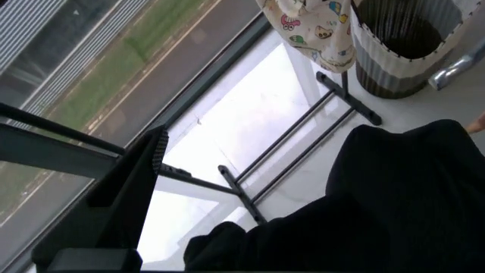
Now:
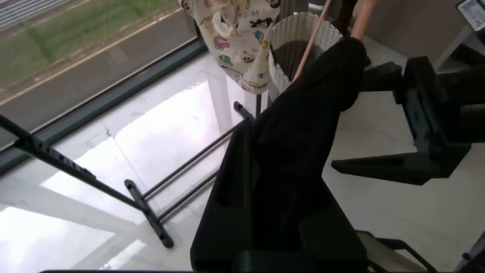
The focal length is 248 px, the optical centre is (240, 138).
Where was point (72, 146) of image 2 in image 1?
[173, 138]
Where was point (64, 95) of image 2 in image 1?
[160, 93]
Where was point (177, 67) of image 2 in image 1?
[252, 44]
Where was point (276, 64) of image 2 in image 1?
[362, 24]
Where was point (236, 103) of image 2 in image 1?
[318, 73]
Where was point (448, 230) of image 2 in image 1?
out of view
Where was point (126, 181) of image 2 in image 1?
[219, 167]
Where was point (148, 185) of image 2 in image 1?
[240, 169]
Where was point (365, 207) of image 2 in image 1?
out of view
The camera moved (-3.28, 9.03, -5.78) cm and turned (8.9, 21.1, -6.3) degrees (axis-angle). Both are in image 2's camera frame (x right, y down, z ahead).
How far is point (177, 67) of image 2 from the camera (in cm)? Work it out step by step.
In image 1: (252, 44)
Lens distortion: small
With the camera's turn undone = (252, 44) rotated by (-8.9, -21.1, 6.3) degrees = (168, 80)
Parallax in y = 80 - 67 = 13 px
Pixels from centre = 80 - 138 = -58 px
Depth = (focal length × move down - pixels from centre × move ahead) / parallax = (248 × 9.03 - (-58) × (-5.78)) / 13 = (2239.44 - 335.24) / 13 = 1904.2 / 13 = 146.5 cm
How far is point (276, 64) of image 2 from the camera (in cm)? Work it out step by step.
In image 1: (362, 24)
Lens distortion: small
With the camera's turn undone = (362, 24) rotated by (-8.9, -21.1, 6.3) degrees = (267, 84)
Parallax in y = 84 - 64 = 20 px
Pixels from centre = 84 - 138 = -54 px
Depth = (focal length × move down - pixels from centre × move ahead) / parallax = (248 × 9.03 - (-54) × (-5.78)) / 20 = (2239.44 - 312.12) / 20 = 1927.32 / 20 = 96.4 cm
